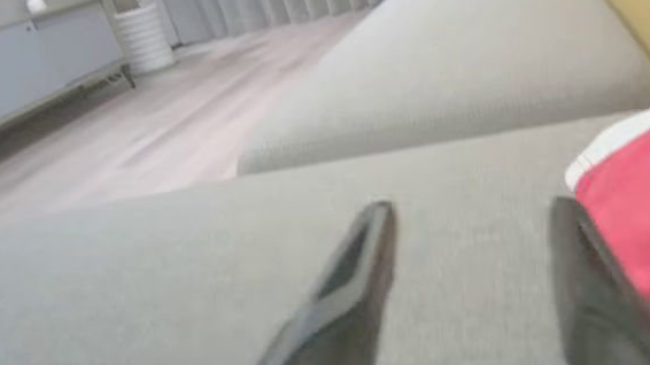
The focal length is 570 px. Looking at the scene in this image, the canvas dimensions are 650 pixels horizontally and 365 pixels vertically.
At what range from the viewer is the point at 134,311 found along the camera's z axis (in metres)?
0.38

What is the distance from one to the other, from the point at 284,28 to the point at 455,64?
3.44 m

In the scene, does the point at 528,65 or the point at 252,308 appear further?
the point at 528,65

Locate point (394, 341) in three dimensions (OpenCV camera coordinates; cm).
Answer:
(3.3, 7.5, 26.8)

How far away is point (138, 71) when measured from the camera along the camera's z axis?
3.61m

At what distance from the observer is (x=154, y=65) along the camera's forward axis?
11.982ft

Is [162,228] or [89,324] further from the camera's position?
[162,228]

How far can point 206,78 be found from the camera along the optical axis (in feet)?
10.21

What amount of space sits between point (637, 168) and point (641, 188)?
0.02 m

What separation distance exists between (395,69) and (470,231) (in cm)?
50.0

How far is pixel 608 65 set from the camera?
629 mm

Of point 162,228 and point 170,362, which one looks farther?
point 162,228

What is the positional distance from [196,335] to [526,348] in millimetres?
184

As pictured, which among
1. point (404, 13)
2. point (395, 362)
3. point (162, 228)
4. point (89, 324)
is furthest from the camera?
point (404, 13)

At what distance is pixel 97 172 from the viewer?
2.13 metres

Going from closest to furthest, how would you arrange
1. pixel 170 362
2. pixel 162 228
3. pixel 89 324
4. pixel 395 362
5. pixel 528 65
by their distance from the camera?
pixel 395 362
pixel 170 362
pixel 89 324
pixel 162 228
pixel 528 65

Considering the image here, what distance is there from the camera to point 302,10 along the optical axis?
4.07 meters

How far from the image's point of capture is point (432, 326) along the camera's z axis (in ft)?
0.88

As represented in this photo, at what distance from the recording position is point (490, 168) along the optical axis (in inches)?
15.59

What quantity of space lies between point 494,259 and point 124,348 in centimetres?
21.3

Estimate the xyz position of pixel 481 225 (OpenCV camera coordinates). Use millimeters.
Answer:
(92, 26, 328)

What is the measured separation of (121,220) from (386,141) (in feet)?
0.97

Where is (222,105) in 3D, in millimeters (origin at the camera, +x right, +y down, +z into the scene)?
(-408, -322, 2498)
